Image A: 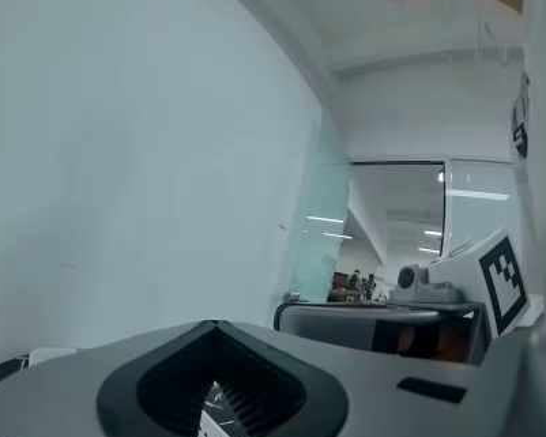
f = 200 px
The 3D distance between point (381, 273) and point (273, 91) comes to 5.6 metres.
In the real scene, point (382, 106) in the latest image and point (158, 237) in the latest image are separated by 2.4 metres, point to point.
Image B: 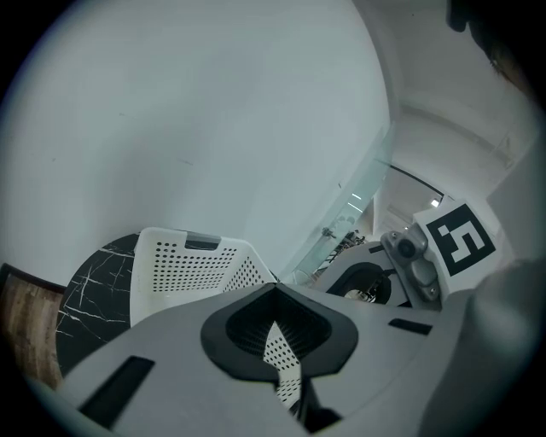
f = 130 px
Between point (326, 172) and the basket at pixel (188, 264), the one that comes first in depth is the basket at pixel (188, 264).
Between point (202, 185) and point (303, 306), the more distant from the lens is point (202, 185).
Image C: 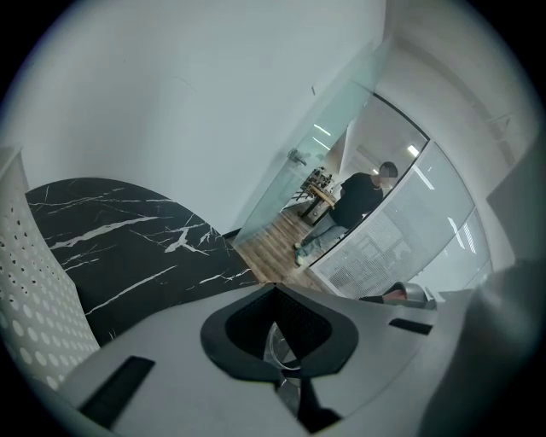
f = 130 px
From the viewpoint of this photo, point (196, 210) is 0.6 metres away.
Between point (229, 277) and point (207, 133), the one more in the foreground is point (229, 277).
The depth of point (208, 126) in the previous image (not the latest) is 0.4 metres.
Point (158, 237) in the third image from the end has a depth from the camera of 0.6 metres.
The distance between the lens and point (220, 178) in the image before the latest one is 0.5 metres.
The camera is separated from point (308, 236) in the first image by 1.4 metres.
